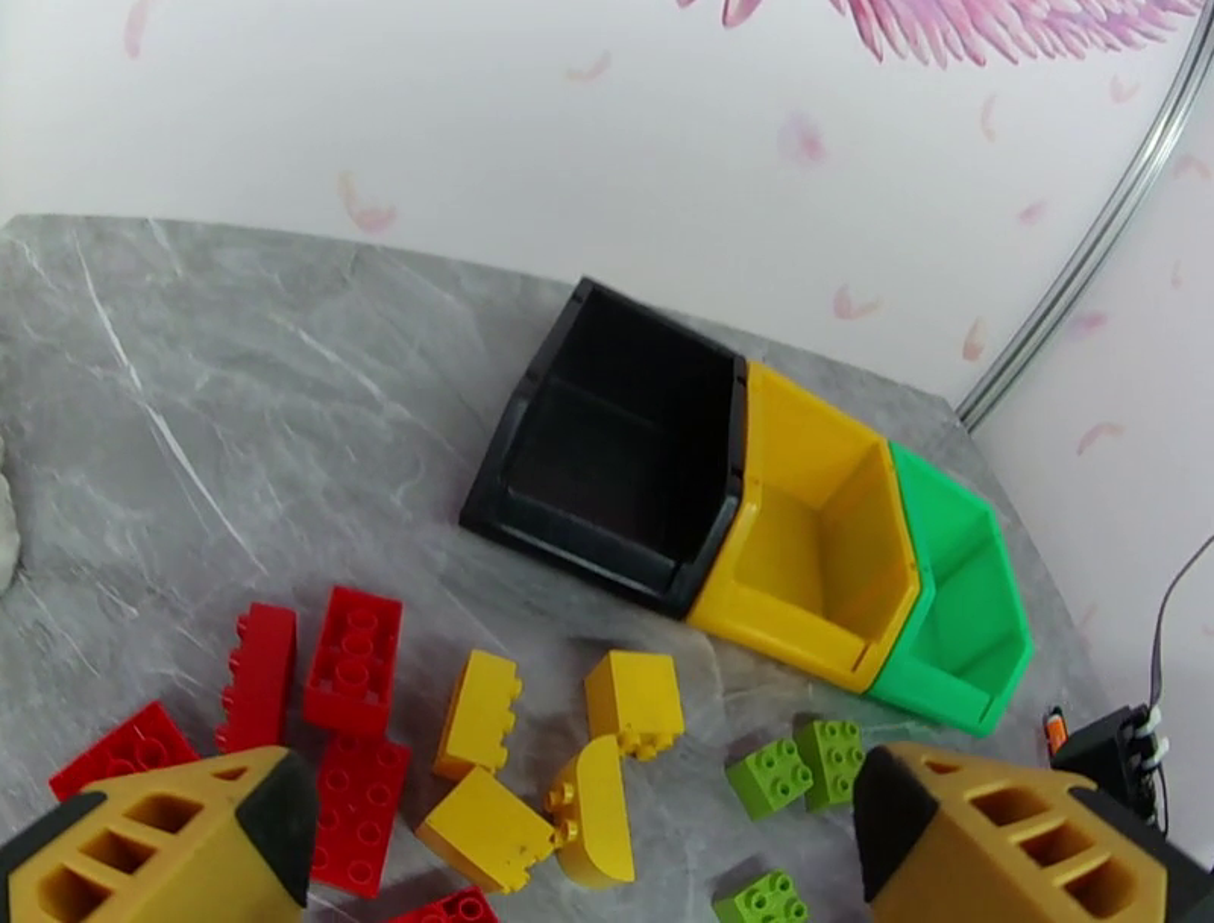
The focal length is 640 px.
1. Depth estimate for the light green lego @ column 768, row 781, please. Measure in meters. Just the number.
0.27
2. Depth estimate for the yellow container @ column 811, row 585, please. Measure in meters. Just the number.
0.40
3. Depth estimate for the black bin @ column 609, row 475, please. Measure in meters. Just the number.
0.39
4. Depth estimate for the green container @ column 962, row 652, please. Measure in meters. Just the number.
0.38
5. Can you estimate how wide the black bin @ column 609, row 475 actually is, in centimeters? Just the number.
12
